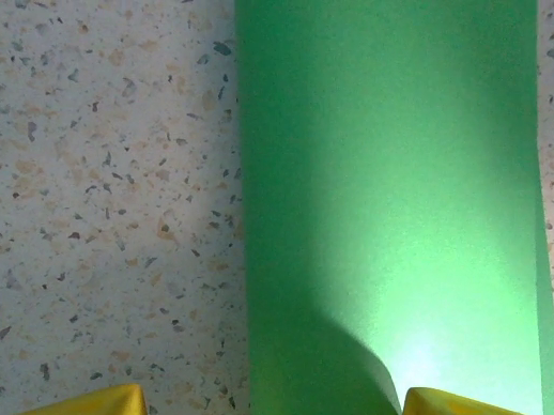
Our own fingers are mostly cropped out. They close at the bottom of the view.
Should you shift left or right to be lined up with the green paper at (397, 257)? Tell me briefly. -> Should be right.
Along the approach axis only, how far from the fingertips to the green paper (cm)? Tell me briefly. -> The green paper: 2.7 centimetres.
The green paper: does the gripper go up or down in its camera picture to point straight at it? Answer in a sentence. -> Move the hand up.
